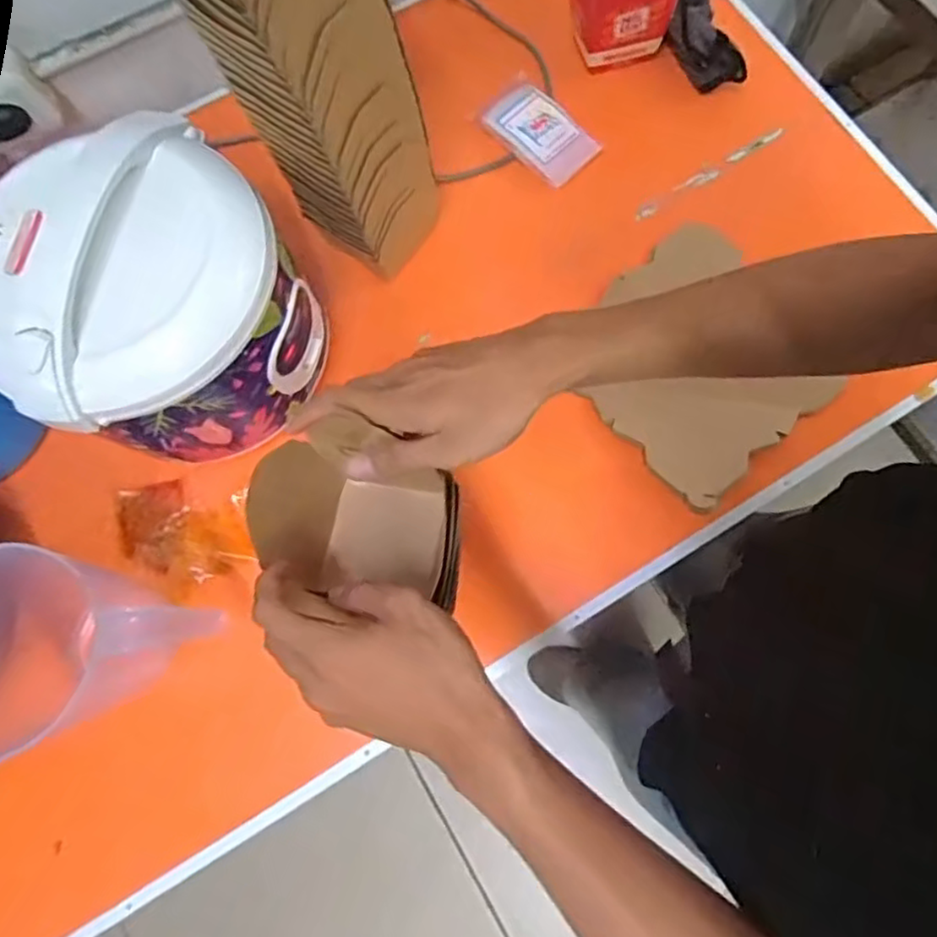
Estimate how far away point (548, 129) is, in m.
0.788
